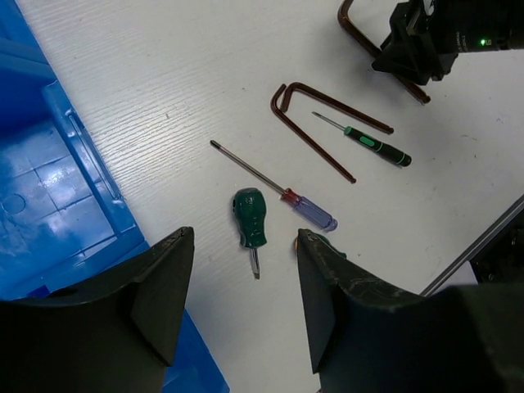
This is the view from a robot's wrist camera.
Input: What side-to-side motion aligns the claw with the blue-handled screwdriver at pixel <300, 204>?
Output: Right 2.2 inches
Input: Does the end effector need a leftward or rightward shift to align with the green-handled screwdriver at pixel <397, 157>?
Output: Right
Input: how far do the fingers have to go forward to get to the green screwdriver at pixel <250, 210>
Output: 4.5 inches
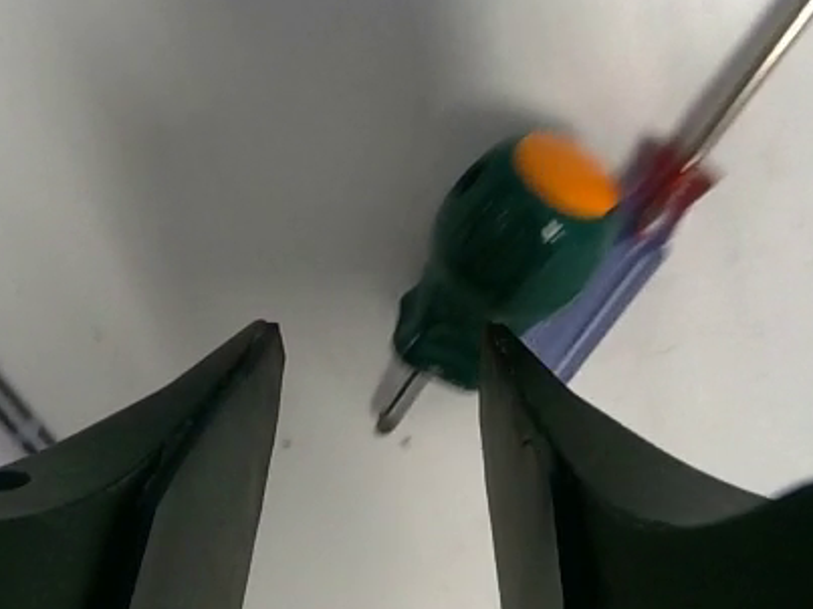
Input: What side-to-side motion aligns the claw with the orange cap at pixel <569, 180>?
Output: Right 1.4 inches
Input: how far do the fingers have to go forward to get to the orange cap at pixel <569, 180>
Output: 1.0 inches
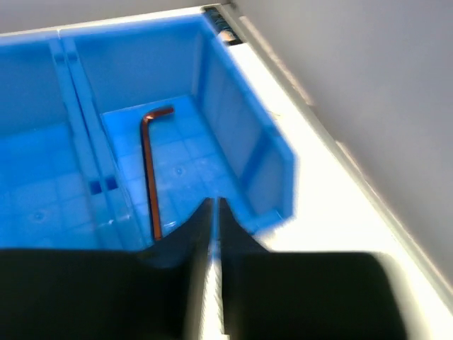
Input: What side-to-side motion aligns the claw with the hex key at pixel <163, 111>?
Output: Left 3.1 inches
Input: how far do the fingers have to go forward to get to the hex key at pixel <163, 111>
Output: 8.3 inches
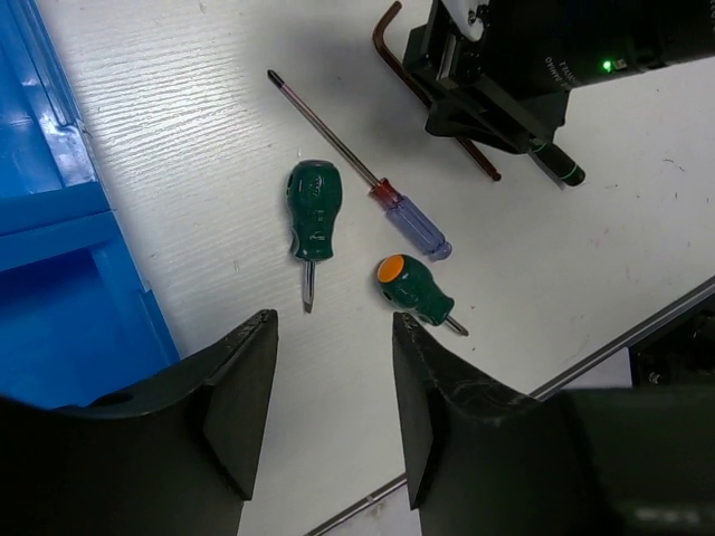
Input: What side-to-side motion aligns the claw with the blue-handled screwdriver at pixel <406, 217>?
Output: Right 1.7 inches
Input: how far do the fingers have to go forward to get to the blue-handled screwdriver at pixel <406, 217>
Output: 5.6 inches
